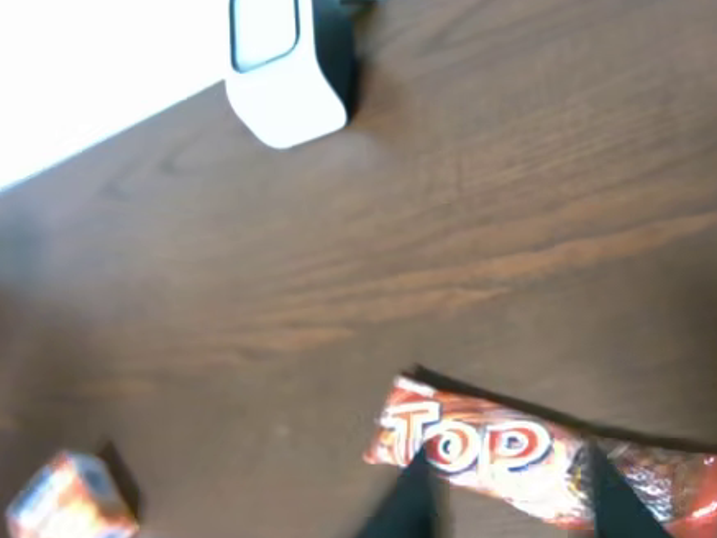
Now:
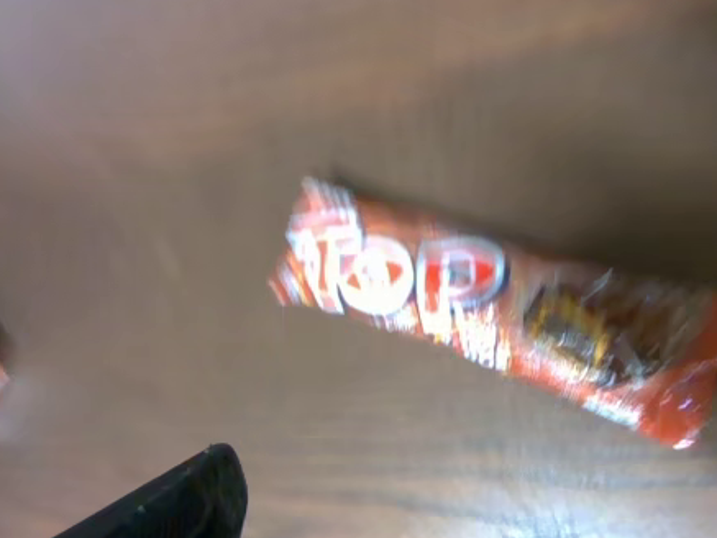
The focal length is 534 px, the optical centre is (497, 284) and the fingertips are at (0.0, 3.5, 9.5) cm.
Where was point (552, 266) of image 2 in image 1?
[583, 442]
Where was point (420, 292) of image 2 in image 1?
[482, 459]
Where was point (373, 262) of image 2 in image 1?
[447, 437]
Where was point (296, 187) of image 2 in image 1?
[388, 382]
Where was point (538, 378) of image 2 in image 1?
[576, 524]
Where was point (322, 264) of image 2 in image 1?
[407, 437]
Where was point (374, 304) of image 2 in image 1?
[446, 466]
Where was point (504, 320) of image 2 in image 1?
[548, 480]
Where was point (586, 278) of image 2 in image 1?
[610, 449]
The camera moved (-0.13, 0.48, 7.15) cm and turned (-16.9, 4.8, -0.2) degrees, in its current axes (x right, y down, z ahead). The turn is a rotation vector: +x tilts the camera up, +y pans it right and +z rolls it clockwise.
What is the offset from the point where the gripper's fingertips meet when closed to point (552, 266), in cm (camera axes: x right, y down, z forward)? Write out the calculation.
In image 1: (583, 442)
Lens distortion: small
Corrected for the turn = (583, 442) rotated by (16.9, -4.8, 0.2) degrees = (534, 280)
Shift in x = 534 - 552 = -18 px
Pixels from centre = 534 - 497 = 37 px
Depth = (focal length · move right - pixels from centre · move ahead) / shift = (534 · (-0.13) - 37 · 7.15) / (-18) = (-69.42 - 264.55) / (-18) = -333.97 / (-18) = 18.6 cm
Right of the camera = (x - centre x) · depth / focal length = (552 - 497) · 18.6 / 534 = 1.9 cm
Down from the camera = (y - centre y) · depth / focal length = (266 - 284) · 18.6 / 534 = -0.6 cm
Offset = (right, down, depth) - fingertips = (1.9, -0.6, 18.6) - (0.0, 3.5, 9.5) = (1.9, -4.1, 9.1) cm
Is that point where the fingertips would close? no
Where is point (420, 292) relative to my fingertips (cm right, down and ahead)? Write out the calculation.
In image 1: (482, 459)
Lens distortion: small
Corrected for the turn = (482, 459) rotated by (16.9, -4.8, 0.2) degrees = (438, 296)
Shift in x = 438 - 420 = 18 px
Pixels from centre = 438 - 497 = -59 px
Depth = (focal length · move right - pixels from centre · move ahead) / shift = (534 · (-0.13) - (-59) · 7.15) / 18 = (-69.42 - (-421.85)) / 18 = 352.43 / 18 = 19.6 cm
Right of the camera = (x - centre x) · depth / focal length = (420 - 497) · 19.6 / 534 = -2.8 cm
Down from the camera = (y - centre y) · depth / focal length = (292 - 284) · 19.6 / 534 = 0.3 cm
Offset = (right, down, depth) - fingertips = (-2.8, 0.3, 19.6) - (0.0, 3.5, 9.5) = (-2.8, -3.2, 10.1) cm
Is that point where the fingertips would close? no
